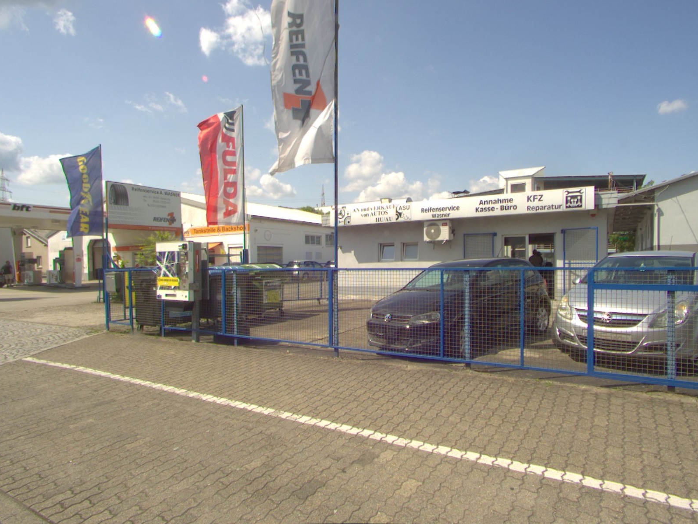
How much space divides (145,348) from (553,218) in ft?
38.7

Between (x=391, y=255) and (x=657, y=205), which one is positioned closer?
(x=391, y=255)

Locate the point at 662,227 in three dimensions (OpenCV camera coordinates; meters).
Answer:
(20.18, -2.13, 27.54)

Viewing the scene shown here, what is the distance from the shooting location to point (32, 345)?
25.6 feet

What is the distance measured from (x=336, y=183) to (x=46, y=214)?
2725 cm

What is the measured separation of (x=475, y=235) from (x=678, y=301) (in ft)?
34.2

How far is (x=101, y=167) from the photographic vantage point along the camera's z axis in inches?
682

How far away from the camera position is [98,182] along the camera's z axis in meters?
17.3

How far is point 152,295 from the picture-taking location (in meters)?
8.72

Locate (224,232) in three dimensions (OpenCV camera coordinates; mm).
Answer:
(-9159, -2056, 31502)

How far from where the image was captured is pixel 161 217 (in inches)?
418

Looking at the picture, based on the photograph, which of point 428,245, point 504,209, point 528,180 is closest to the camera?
point 504,209

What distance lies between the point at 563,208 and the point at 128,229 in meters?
11.6

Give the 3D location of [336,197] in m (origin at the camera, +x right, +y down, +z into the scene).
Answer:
(-0.19, -0.91, 6.27)

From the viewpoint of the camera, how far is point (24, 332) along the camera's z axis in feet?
30.3

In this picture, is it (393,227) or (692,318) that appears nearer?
(692,318)

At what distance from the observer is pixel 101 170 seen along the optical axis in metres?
17.3

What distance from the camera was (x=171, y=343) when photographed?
7.52m

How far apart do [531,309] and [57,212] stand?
3016cm

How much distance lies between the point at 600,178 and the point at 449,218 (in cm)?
6565

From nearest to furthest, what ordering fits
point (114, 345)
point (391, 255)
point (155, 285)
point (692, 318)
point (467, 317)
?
point (692, 318) → point (467, 317) → point (114, 345) → point (155, 285) → point (391, 255)

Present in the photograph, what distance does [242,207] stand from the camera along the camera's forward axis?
1314 cm

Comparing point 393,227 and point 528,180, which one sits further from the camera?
point 528,180
